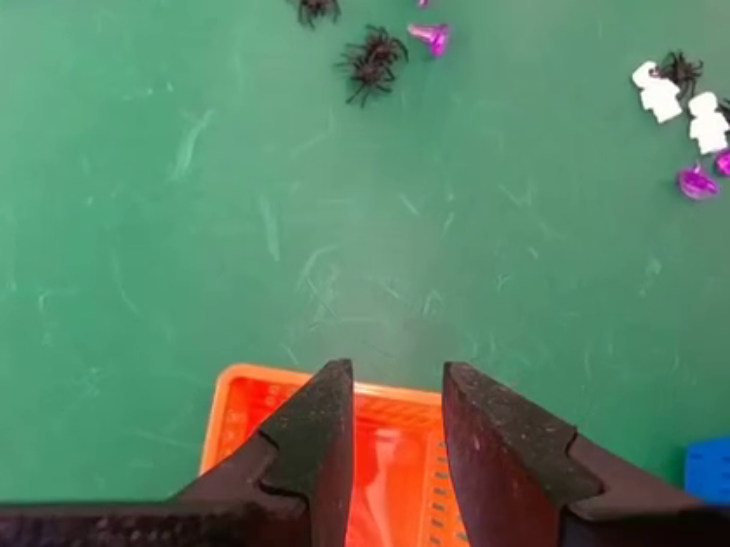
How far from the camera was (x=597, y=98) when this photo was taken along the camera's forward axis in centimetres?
33.3

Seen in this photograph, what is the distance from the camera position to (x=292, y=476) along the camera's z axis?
62mm

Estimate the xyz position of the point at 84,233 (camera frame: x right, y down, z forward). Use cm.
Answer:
(-13.3, -1.9, 26.2)

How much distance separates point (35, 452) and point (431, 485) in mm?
178

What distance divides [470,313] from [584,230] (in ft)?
0.274

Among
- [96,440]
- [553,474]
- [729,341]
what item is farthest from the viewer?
[729,341]

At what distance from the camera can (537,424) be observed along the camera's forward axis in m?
0.078

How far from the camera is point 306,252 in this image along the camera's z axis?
11.05 inches

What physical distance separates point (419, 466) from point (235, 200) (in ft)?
0.514

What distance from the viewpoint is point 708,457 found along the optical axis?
0.271 metres

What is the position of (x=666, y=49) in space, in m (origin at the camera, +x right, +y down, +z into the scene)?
(0.184, -0.137, 0.350)

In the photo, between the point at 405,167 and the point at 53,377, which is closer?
the point at 53,377

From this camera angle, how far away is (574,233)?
1.021 ft

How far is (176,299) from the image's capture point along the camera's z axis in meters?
0.264

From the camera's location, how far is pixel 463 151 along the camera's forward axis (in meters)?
0.309

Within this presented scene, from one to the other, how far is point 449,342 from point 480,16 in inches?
7.53

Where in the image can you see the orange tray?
[244,424]

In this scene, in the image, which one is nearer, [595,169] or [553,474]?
[553,474]
